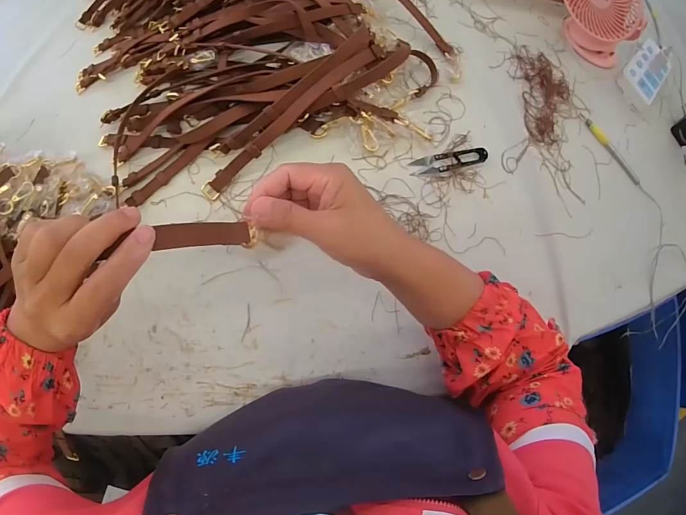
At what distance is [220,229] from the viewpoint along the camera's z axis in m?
0.27

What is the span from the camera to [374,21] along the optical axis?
0.48 m

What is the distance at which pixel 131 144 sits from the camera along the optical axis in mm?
446

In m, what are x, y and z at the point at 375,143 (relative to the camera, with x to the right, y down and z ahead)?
(0.043, -0.132, 0.455)

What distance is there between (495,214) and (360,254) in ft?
0.78

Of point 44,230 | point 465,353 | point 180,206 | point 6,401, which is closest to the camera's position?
point 44,230

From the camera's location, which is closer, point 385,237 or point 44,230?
point 44,230

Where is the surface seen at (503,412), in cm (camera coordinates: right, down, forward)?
(15.0, 13.4, 31.1)

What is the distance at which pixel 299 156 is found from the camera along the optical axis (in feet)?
1.50

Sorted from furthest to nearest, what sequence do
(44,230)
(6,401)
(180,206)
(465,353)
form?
(180,206), (465,353), (6,401), (44,230)

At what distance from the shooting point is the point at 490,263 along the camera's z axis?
0.44 meters

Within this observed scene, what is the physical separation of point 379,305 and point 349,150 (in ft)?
0.60

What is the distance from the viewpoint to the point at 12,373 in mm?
200

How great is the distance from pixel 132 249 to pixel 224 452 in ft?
0.58

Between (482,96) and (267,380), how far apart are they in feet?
1.43

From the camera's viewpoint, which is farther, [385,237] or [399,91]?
[399,91]

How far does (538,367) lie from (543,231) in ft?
0.62

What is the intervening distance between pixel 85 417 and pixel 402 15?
686 mm

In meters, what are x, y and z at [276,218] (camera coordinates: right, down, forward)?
(-0.049, -0.029, 0.290)

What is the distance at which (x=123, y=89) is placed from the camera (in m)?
0.48

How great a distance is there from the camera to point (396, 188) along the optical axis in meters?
0.45

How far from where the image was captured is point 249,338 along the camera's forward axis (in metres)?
0.42

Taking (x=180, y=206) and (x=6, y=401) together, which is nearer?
(x=6, y=401)
